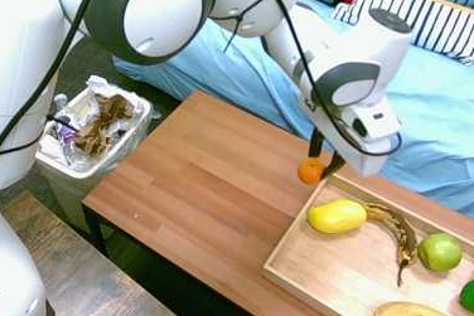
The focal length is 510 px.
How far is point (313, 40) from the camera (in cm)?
74.2
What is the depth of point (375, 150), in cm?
81.7
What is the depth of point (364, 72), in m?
0.719
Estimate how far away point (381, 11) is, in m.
0.749
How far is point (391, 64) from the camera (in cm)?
75.5
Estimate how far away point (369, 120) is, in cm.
80.5
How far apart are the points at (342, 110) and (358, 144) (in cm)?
6.9
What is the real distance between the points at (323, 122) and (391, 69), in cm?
18.4
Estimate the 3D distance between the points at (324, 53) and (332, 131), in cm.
21.9
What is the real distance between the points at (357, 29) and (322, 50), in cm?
6.2
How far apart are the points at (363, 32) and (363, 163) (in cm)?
23.2
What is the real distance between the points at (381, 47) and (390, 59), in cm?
3.2
